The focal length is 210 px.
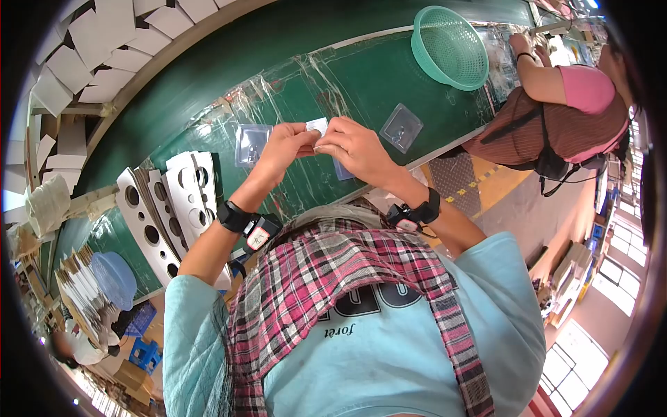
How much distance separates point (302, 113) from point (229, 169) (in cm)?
24.3

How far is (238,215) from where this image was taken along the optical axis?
0.904ft

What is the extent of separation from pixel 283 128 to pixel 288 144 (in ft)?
0.10

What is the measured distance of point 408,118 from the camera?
542 mm

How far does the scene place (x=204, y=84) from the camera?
446mm

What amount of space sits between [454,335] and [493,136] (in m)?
0.72

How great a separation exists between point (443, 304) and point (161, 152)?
711 mm

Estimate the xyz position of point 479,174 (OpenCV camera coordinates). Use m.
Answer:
(1.216, -0.207, 1.423)

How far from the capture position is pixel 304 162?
1.792 feet

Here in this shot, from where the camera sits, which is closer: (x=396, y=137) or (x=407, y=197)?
(x=407, y=197)

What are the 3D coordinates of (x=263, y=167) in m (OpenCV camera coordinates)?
(-0.089, -0.043, 0.273)

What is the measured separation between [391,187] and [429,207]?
68 mm

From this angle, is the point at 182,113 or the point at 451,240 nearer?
the point at 451,240

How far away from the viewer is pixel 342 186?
1.896 feet

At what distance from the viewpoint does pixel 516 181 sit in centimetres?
146.5

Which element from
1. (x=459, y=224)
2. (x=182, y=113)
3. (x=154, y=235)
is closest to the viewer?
(x=459, y=224)

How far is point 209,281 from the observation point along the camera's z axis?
283mm

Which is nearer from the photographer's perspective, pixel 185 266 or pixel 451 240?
pixel 185 266

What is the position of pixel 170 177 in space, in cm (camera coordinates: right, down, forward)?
(-42.9, -5.9, 45.8)

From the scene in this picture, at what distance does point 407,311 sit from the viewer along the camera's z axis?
168 millimetres

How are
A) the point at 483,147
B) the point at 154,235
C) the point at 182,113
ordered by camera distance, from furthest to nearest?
the point at 483,147, the point at 182,113, the point at 154,235

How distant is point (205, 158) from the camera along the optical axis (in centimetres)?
48.5

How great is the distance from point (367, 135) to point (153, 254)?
56.0cm
